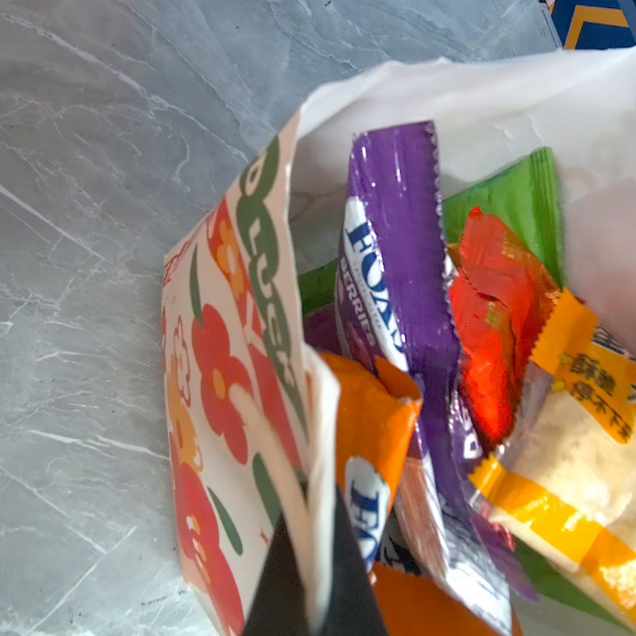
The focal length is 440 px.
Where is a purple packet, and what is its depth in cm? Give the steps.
Position in the image: (392, 309)
Endpoints: (369, 132), (446, 591)
Apparent span = √((446 − 369)² + (591 − 132)²) = 465 px
Actual span ≈ 11.7 cm
Depth = focal length × actual span ÷ apparent span = 440 × 11.7 ÷ 465 = 11.1 cm
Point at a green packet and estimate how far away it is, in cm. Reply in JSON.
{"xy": [519, 195], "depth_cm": 18.0}
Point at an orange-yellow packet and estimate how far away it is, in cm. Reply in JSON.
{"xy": [379, 402], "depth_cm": 10.6}
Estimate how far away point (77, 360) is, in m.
0.303
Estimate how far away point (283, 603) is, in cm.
6.4
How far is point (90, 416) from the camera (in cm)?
29.7
